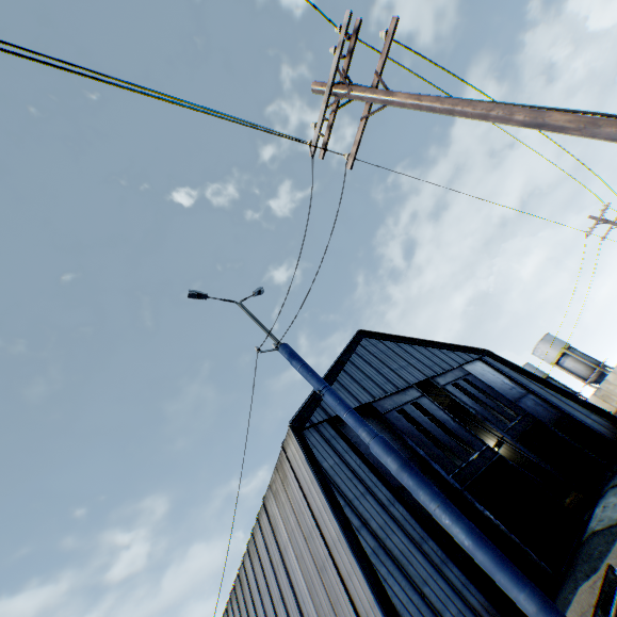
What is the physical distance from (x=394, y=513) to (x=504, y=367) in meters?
21.3

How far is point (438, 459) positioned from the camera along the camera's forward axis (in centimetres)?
1726

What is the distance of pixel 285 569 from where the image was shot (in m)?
15.9

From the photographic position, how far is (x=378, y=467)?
54.4ft

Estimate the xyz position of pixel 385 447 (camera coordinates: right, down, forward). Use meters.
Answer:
(1.18, 2.14, 5.22)

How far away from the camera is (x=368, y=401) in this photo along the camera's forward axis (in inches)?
794

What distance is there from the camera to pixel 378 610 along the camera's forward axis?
10.4 metres

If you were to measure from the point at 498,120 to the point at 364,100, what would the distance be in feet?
7.96

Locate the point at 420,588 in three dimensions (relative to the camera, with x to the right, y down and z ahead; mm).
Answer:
(3871, 9694, 11673)

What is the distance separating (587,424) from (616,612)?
28431 millimetres

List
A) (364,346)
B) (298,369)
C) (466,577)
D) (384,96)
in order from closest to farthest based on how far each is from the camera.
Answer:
(384,96) → (298,369) → (466,577) → (364,346)

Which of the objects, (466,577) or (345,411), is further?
(466,577)

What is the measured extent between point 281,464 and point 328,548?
460 centimetres

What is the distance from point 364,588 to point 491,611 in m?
4.64

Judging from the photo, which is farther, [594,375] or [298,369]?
[594,375]

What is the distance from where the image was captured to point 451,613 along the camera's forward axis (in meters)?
11.3

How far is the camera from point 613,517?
14514 millimetres

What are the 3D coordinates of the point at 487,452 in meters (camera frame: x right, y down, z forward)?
(9.95, 8.02, 18.85)

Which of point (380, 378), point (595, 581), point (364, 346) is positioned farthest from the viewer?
point (364, 346)

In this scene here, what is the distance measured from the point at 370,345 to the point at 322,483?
13582 millimetres

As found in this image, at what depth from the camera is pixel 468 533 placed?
4297 millimetres

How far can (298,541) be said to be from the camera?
15108 millimetres

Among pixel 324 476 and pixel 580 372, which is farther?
pixel 580 372
